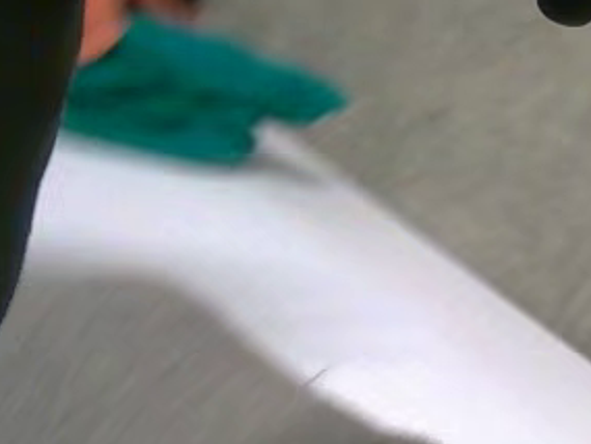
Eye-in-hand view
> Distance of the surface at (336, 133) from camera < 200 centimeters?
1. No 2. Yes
2
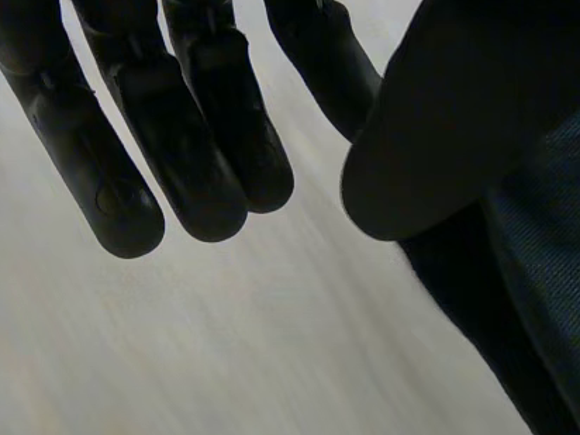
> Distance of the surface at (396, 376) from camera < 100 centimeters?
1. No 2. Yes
2
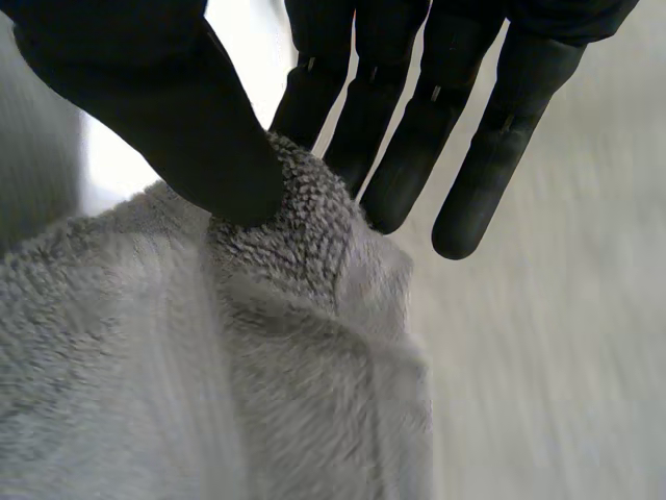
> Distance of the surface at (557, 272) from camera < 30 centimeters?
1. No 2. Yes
1
